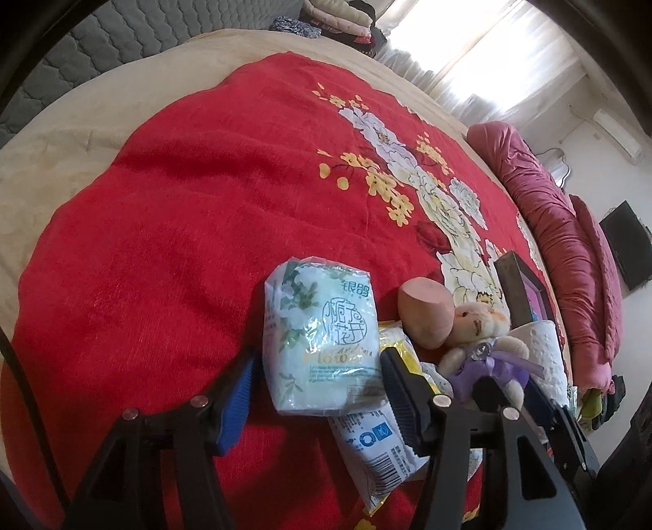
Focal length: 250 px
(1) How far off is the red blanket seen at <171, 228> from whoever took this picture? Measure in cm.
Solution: about 11.5 centimeters
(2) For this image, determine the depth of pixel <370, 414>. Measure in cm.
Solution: about 11.0 centimeters
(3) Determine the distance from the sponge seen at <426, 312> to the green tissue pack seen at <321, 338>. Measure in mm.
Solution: about 79 millimeters
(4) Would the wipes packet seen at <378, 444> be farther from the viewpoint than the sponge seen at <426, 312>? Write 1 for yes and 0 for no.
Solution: 0
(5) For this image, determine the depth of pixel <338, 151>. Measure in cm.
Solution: about 22.7 centimeters
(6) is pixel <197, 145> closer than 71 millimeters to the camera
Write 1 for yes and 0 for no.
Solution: 0
